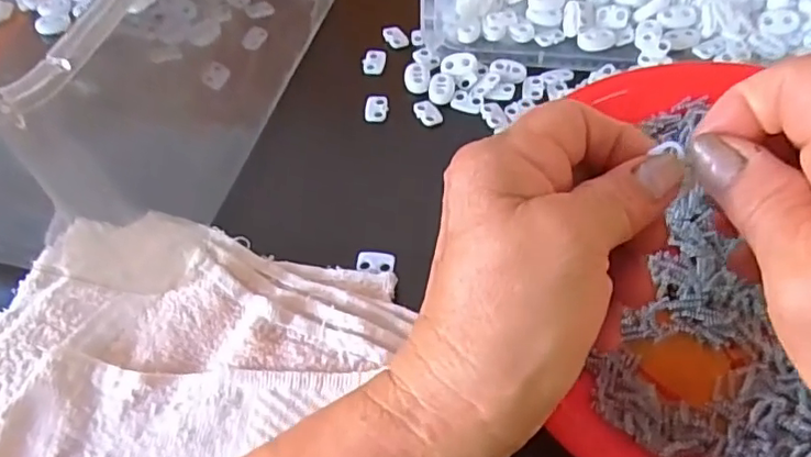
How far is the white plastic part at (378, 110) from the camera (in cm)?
37.7
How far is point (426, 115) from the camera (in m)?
0.37
